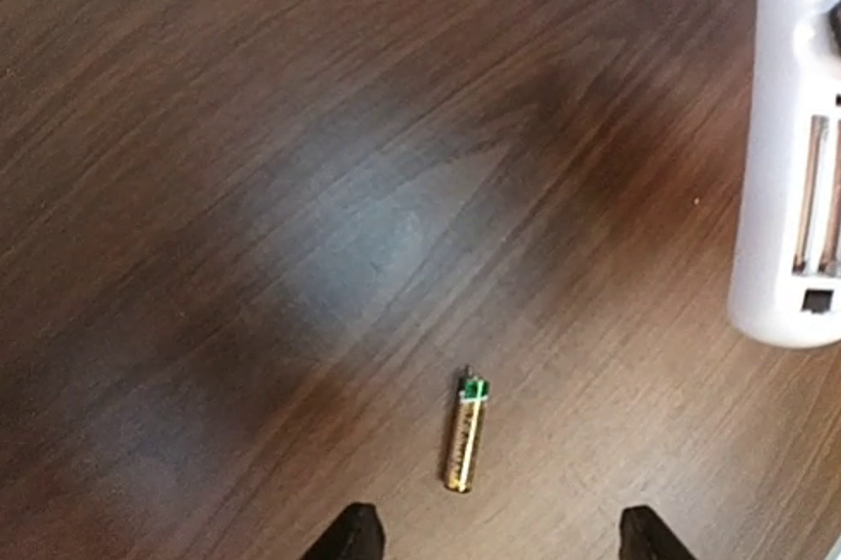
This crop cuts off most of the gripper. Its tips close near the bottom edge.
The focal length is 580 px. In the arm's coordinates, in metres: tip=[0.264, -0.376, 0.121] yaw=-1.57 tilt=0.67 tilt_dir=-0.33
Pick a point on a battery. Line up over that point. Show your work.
Battery: at (472, 396)
Spot straight below the gripper: (421, 440)
Offset right in the image ≈ 0.018 m
Offset up in the image ≈ 0.017 m
Image right, in the arm's axes = (cos(yaw), sin(yaw)) = (cos(-1.57), sin(-1.57)) = (0.001, -1.000)
Image up, in the arm's axes = (-sin(yaw), cos(yaw)) = (1.000, 0.001)
Move = offset right * image right + offset up * image up = 0.018 * (0.001, -1.000) + 0.017 * (1.000, 0.001) = (0.017, -0.018) m
Target = tip + move = (0.264, -0.376) + (0.017, -0.018) = (0.281, -0.394) m
Distance to move = sqrt(0.017^2 + (-0.018)^2) = 0.025 m
Lined up to begin with (within 0.02 m)? 0.025 >= 0.02, so no
